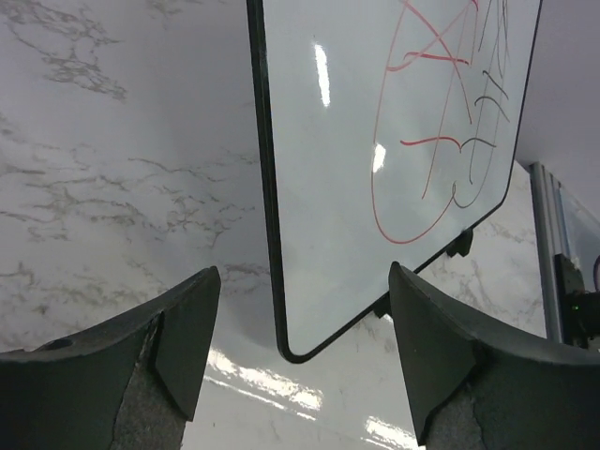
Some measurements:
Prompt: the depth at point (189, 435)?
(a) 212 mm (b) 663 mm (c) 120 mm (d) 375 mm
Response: (a)

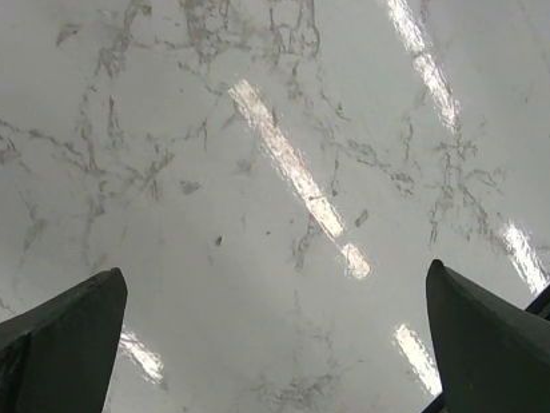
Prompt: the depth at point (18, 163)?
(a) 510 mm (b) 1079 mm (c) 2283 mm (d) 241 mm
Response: (d)

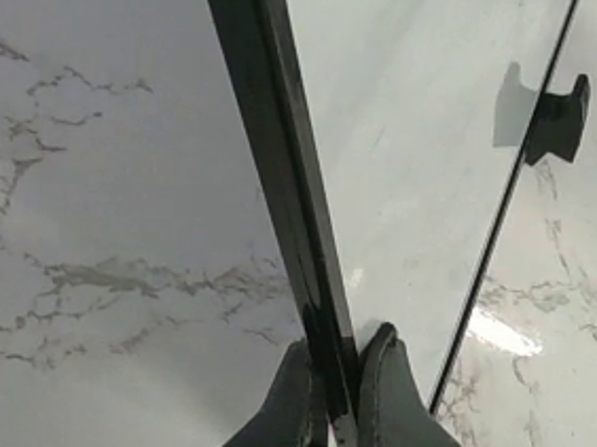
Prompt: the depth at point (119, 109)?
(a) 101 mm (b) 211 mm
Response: (b)

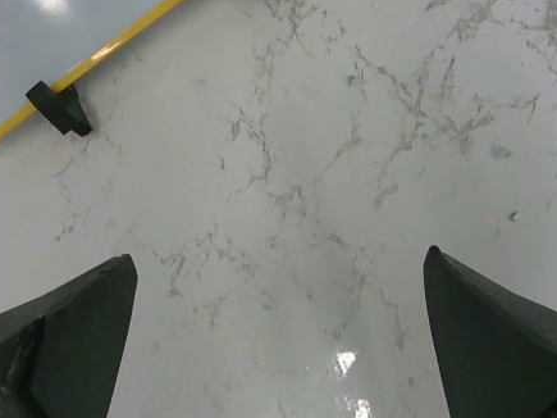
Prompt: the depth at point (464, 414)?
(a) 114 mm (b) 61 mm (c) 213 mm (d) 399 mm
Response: (a)

